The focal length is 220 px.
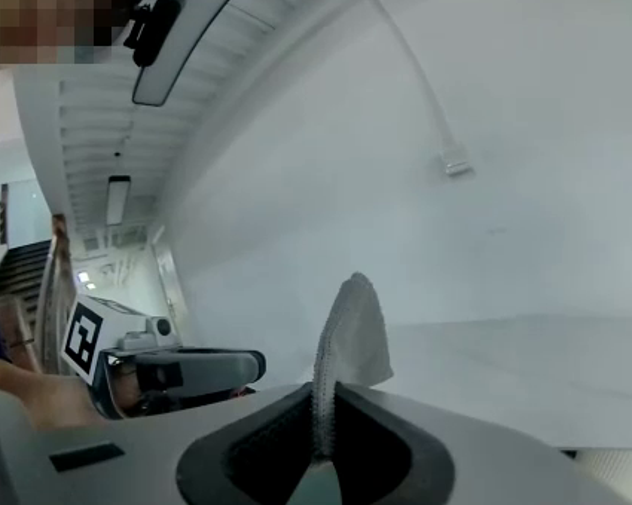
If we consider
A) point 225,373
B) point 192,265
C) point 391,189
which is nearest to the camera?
point 225,373

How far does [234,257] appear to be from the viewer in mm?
1617

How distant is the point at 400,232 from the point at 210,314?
2001mm

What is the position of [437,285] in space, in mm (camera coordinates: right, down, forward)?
(459, 122, 769)

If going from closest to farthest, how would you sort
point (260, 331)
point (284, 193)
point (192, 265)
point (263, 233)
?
point (284, 193) < point (263, 233) < point (260, 331) < point (192, 265)

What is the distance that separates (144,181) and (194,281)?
4.606 feet

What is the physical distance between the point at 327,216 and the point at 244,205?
676 mm

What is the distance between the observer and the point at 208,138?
5.387 ft

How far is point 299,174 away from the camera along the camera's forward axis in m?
1.116

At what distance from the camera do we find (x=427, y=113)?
0.706m

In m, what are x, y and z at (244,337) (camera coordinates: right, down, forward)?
(-0.598, 0.704, 1.737)

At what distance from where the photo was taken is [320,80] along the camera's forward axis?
3.125 feet

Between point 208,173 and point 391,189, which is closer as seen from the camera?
point 391,189

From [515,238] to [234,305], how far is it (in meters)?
1.822

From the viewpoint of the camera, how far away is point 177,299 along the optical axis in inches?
108.58

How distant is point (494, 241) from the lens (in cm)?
62.9

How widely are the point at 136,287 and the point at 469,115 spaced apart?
5.781 m

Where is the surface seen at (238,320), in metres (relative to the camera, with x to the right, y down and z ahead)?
(-0.640, 0.551, 1.741)

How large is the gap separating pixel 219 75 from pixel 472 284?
2022mm

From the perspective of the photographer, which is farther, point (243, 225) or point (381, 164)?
point (243, 225)

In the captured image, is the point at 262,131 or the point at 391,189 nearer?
the point at 391,189

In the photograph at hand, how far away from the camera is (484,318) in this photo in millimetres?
669

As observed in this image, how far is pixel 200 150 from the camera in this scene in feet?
5.767
